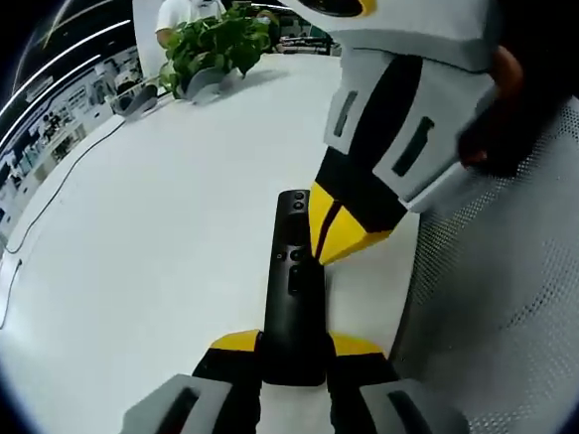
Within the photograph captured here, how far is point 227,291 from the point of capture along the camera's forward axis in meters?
0.140

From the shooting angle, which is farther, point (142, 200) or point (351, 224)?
point (142, 200)

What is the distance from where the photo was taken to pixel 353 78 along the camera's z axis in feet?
0.273

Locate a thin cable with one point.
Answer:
(47,206)

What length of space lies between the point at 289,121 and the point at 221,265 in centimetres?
25.1

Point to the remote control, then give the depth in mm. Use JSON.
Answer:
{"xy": [292, 290], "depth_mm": 118}

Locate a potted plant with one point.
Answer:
[215, 42]

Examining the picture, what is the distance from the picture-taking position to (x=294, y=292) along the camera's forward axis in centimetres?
11.7

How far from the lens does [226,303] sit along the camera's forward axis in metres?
0.134

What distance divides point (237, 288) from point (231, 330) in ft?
0.102

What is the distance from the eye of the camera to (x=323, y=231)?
4.87 inches

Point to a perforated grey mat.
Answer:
(509, 300)

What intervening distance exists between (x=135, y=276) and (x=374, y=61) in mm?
230

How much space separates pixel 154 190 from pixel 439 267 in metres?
0.308

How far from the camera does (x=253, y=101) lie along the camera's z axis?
1.287 ft

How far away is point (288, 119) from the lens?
1.035 ft

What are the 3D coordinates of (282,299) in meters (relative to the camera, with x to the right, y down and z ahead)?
(-0.004, 0.048, 0.115)

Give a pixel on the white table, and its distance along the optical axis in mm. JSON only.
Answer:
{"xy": [147, 270], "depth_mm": 151}

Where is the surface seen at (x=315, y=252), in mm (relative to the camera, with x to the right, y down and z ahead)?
(16, 22, 130)

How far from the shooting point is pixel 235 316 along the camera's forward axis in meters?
0.128

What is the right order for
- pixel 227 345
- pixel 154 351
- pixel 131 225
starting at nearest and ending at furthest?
pixel 227 345 → pixel 154 351 → pixel 131 225

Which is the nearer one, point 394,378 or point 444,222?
point 394,378
